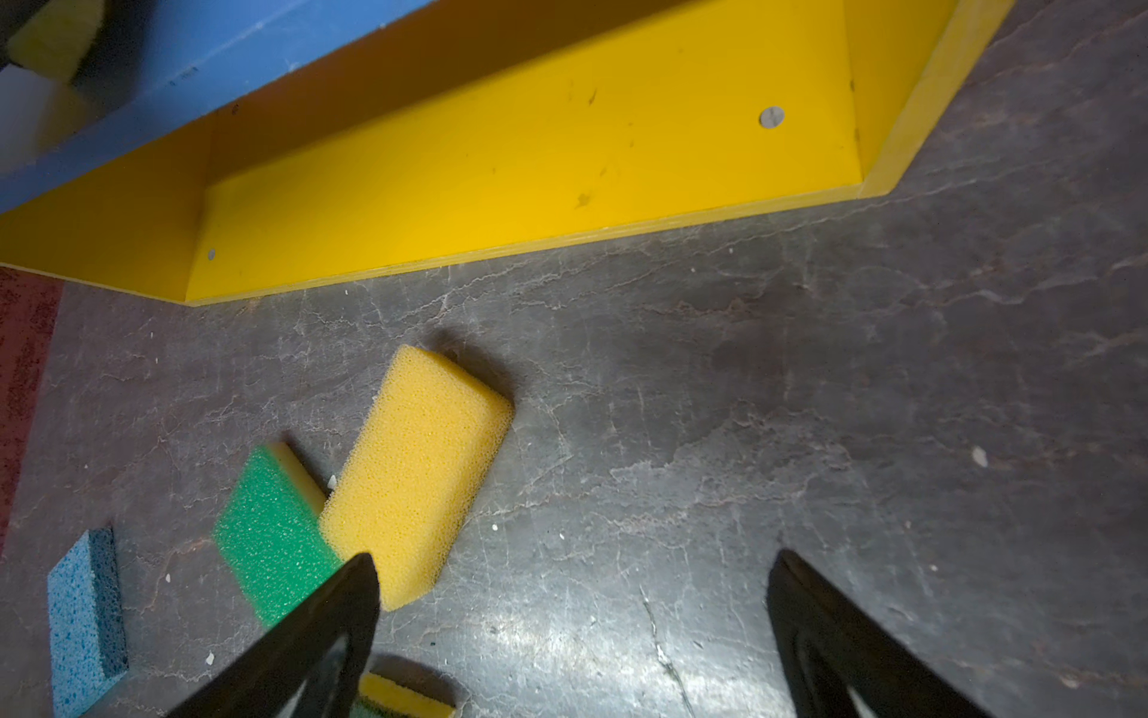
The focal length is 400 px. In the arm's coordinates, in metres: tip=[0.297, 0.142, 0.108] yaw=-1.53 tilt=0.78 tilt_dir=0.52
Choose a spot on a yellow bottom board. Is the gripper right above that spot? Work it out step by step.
Yellow bottom board: pixel (527, 175)
Going straight down, the gripper lands at: (658, 517)
Error right in the picture ≈ -0.061 m
Error up in the picture ≈ 0.166 m
Picture right, in the arm's axes = (cos(yaw), sin(yaw)) = (cos(-1.53), sin(-1.53)) = (0.041, -0.999)
Picture up, in the arm's axes = (-sin(yaw), cos(yaw)) = (0.999, 0.041)
Move = error right · picture right + error up · picture up = -0.061 · (0.041, -0.999) + 0.166 · (0.999, 0.041) = (0.163, 0.068) m
New position = tip + move = (0.297, 0.142) + (0.163, 0.068) = (0.460, 0.210) m
Distance to move = √(0.163² + 0.068²) = 0.177 m
Lined up (within 0.02 m)? 0.177 ≥ 0.02, so no
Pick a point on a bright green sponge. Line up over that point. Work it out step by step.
Bright green sponge: pixel (272, 534)
Going straight down, the gripper lands at: (658, 517)
Error right in the picture ≈ -0.233 m
Error up in the picture ≈ -0.023 m
Picture right, in the arm's axes = (cos(yaw), sin(yaw)) = (cos(-1.53), sin(-1.53)) = (0.041, -0.999)
Picture up, in the arm's axes = (-sin(yaw), cos(yaw)) = (0.999, 0.041)
Move = error right · picture right + error up · picture up = -0.233 · (0.041, -0.999) + (-0.023) · (0.999, 0.041) = (-0.033, 0.232) m
New position = tip + move = (0.297, 0.142) + (-0.033, 0.232) = (0.264, 0.374) m
Distance to move = √((-0.033)² + 0.232²) = 0.234 m
Lined up to begin with (within 0.02 m)? 0.234 ≥ 0.02, so no
